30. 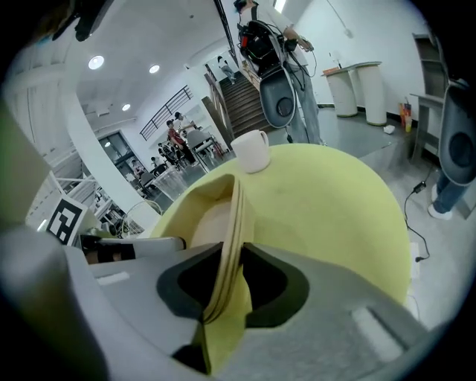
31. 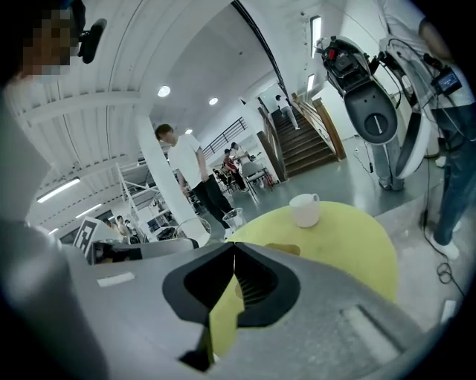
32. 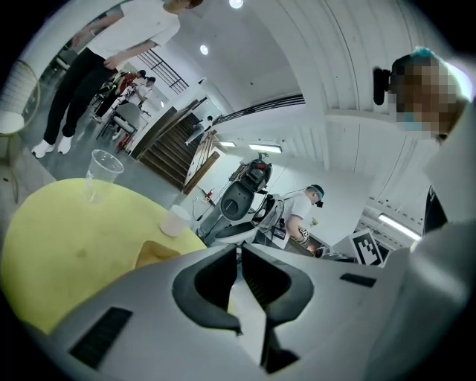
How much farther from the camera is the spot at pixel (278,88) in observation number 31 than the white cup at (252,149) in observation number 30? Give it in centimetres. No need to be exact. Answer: 439
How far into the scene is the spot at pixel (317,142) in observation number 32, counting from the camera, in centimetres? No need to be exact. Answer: 185
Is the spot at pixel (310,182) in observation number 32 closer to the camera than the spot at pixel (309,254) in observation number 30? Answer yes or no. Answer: no
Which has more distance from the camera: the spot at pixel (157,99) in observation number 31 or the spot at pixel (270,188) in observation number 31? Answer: spot at pixel (157,99) in observation number 31
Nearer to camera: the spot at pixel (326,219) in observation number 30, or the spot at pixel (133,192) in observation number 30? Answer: spot at pixel (326,219) in observation number 30
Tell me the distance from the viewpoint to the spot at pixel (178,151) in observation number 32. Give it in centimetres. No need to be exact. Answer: 294
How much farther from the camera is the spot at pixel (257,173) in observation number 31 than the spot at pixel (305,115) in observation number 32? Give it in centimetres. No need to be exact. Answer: 99
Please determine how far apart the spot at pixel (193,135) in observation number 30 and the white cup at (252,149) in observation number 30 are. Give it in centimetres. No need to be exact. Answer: 196
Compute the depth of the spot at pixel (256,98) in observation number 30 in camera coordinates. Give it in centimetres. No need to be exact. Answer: 271
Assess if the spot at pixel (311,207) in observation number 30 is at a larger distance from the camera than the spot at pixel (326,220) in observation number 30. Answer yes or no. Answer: yes
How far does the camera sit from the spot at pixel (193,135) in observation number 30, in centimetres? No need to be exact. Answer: 183
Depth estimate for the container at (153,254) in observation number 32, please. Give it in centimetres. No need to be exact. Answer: 20
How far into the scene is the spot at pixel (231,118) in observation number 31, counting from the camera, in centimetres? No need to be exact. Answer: 612
